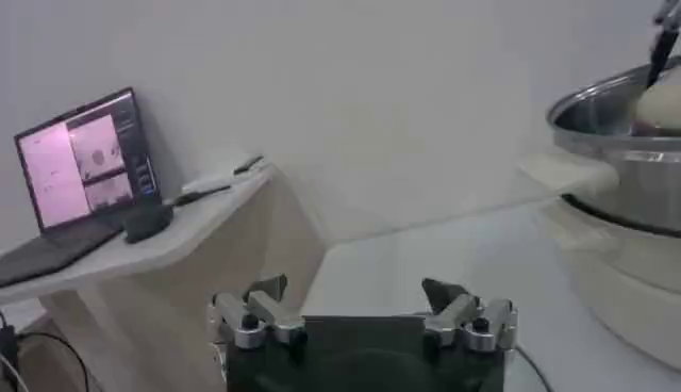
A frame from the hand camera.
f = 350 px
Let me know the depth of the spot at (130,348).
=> approximately 39.7 in
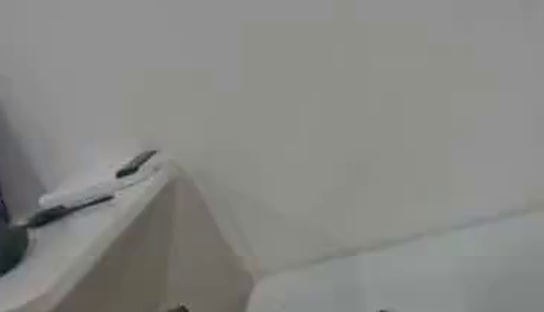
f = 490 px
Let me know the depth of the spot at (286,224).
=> approximately 27.3 in
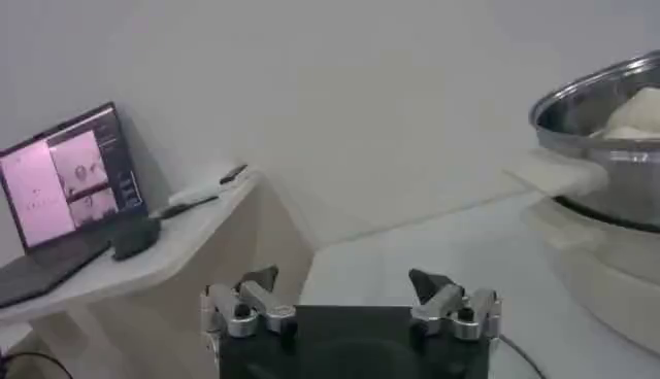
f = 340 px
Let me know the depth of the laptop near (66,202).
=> approximately 29.4 in
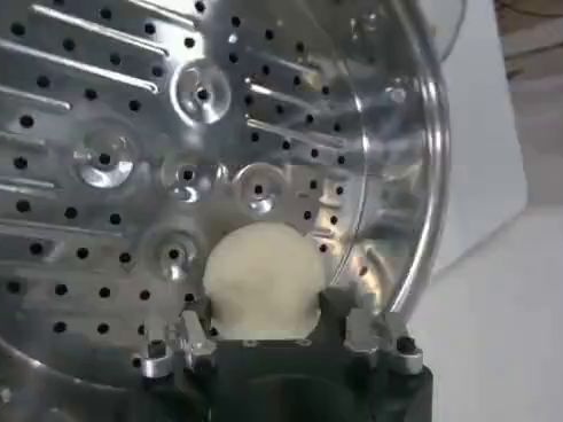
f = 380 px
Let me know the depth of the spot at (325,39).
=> approximately 9.6 in
